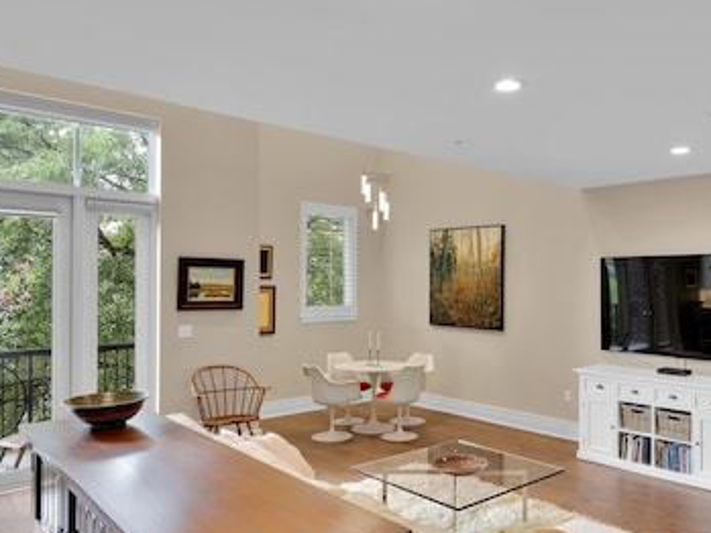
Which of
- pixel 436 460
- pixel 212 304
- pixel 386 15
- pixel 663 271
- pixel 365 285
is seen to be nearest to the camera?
pixel 386 15

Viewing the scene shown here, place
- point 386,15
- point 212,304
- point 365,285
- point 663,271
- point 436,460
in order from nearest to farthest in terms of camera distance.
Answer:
point 386,15 < point 436,460 < point 663,271 < point 212,304 < point 365,285

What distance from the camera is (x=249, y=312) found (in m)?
6.29

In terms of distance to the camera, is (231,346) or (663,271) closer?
(663,271)

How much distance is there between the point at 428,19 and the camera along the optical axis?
2201mm

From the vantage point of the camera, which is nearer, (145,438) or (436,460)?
(145,438)

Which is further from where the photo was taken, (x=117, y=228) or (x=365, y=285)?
(x=365, y=285)

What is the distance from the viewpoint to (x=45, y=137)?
5.21 m

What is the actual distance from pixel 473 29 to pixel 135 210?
4.06 meters

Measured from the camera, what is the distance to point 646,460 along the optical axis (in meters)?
4.57

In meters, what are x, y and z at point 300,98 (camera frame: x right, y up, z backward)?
(-0.26, 0.88, -3.26)

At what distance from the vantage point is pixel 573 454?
5.16 meters

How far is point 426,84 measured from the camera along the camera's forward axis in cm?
295

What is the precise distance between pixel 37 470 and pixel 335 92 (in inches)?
81.8

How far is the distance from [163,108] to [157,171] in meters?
0.56

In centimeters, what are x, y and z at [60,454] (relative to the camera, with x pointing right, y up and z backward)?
(-91, -60, -207)

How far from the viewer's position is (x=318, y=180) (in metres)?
7.52

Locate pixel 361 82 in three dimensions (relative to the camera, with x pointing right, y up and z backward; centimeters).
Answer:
(5, 89, -297)

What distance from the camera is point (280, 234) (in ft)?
23.7

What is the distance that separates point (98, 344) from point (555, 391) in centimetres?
418

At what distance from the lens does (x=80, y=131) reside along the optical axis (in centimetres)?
538

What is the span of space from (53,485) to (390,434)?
4.24 metres

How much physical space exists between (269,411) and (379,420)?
1.24m
